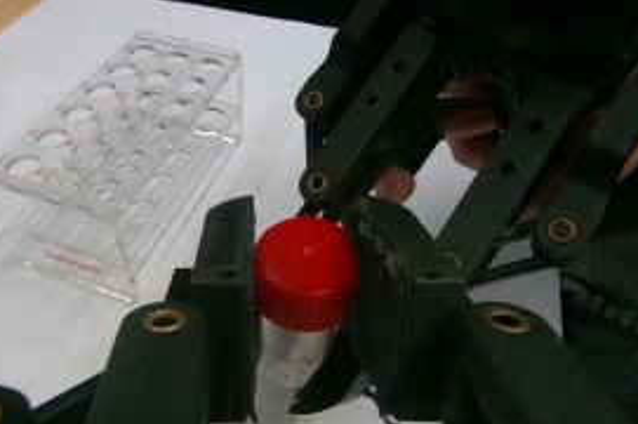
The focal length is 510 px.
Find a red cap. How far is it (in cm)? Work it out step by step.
Pixel: (307, 269)
Edges: (304, 217), (304, 330)
Apparent size = 330 − 217 = 113 px
Physical size ≈ 2.2 cm
Distance = focal length × physical size ÷ apparent size = 510 × 2.2 ÷ 113 = 9.9 cm
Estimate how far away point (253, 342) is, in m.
0.081
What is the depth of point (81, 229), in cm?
29.1
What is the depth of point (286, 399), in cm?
11.0
